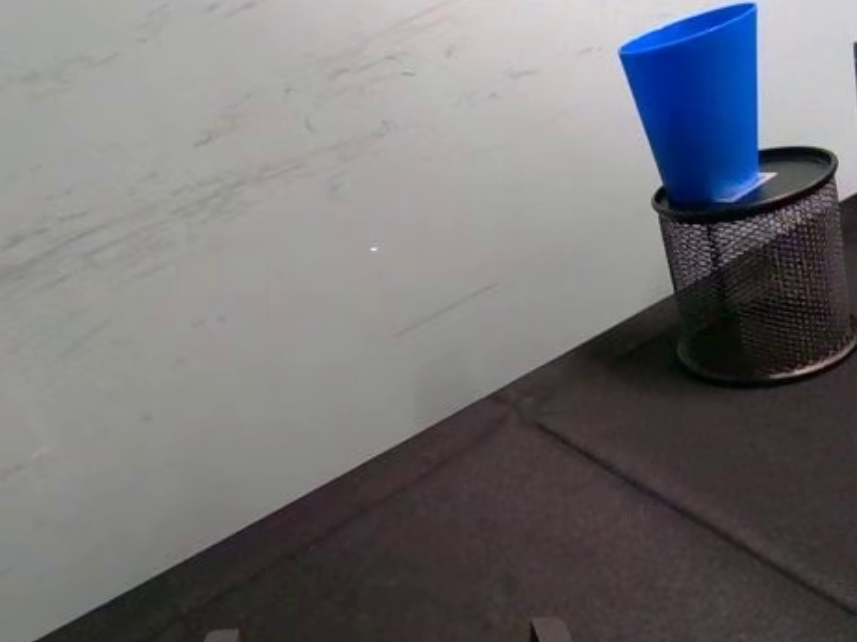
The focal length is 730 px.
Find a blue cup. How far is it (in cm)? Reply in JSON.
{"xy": [694, 67], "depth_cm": 33.5}
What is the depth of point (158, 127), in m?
0.609
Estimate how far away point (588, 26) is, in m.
0.694
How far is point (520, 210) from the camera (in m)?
0.732
